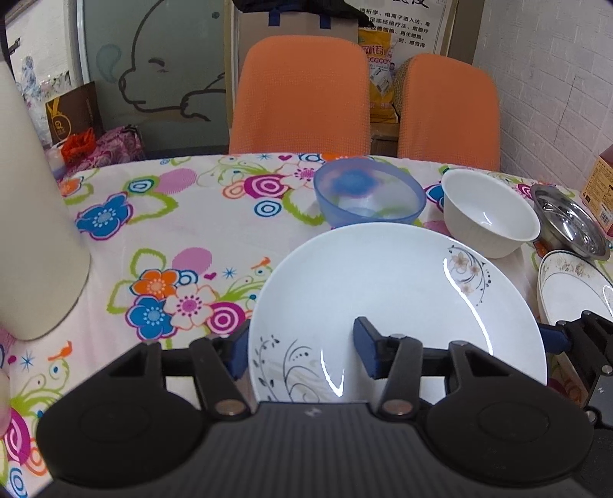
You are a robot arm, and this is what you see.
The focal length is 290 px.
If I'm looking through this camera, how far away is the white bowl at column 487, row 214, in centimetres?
28.7 centimetres
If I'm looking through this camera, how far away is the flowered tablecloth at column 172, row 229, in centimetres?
24.9 centimetres
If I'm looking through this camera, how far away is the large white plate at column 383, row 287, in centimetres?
17.6 centimetres
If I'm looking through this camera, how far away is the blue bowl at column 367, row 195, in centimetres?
30.1 centimetres
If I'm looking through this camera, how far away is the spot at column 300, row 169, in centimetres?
33.6 centimetres
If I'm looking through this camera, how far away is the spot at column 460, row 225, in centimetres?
23.4 centimetres
